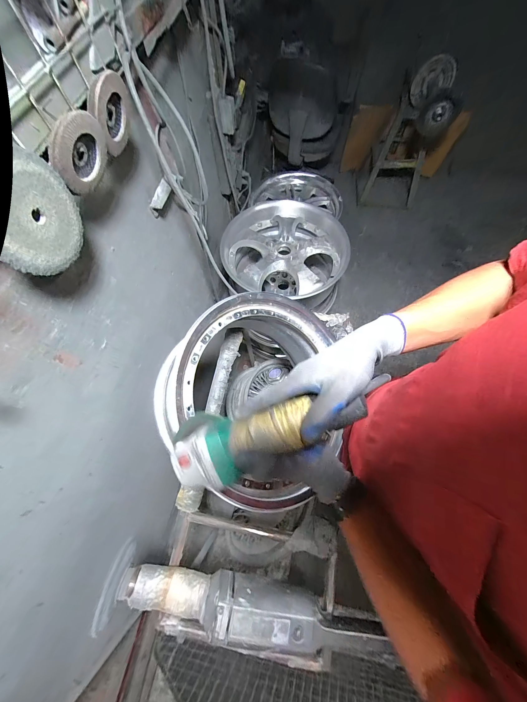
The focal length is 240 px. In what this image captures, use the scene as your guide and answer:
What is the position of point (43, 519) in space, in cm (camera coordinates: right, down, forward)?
(-39.0, 30.0, 42.9)

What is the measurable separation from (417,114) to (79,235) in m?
1.963

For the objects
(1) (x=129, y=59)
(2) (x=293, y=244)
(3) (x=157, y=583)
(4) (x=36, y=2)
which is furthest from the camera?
(2) (x=293, y=244)

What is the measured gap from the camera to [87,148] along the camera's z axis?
336 mm

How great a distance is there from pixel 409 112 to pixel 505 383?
6.344ft

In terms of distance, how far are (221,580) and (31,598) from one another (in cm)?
32.5

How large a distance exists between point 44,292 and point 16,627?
0.552 meters

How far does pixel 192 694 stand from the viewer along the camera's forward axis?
0.928 meters

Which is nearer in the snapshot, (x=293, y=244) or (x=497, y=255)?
(x=293, y=244)

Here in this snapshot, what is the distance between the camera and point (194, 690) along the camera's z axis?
0.932 m

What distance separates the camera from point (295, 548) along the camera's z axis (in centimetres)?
51.0

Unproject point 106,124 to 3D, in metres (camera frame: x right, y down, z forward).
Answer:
(-0.235, -0.338, 0.361)

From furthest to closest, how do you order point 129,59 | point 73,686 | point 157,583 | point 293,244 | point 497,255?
point 497,255
point 293,244
point 73,686
point 157,583
point 129,59

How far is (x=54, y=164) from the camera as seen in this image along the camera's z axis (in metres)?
0.305

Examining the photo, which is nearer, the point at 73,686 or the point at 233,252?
the point at 73,686

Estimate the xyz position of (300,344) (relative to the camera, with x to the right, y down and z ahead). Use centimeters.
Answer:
(10.0, -1.7, 65.7)

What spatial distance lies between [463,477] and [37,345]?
56.0 cm

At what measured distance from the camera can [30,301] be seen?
0.361 metres

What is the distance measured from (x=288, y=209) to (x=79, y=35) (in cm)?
77.9

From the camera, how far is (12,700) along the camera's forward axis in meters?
0.419

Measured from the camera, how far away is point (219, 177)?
3.538 feet

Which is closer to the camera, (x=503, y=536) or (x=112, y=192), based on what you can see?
(x=503, y=536)

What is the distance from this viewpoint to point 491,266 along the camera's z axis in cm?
31.3
